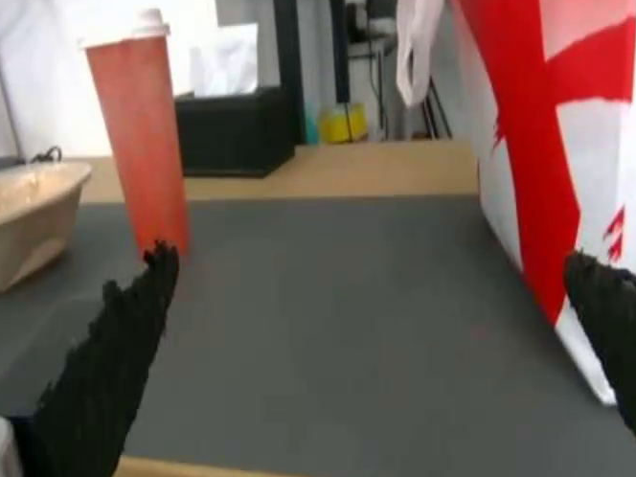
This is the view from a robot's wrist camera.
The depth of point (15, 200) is 0.575 metres.
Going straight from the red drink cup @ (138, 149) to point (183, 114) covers 0.313 metres.
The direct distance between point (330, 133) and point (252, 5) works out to 0.278 metres.
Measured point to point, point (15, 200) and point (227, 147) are 0.300 metres apart.
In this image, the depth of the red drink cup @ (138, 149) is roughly 0.476 metres.
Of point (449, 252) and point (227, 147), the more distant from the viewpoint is point (227, 147).
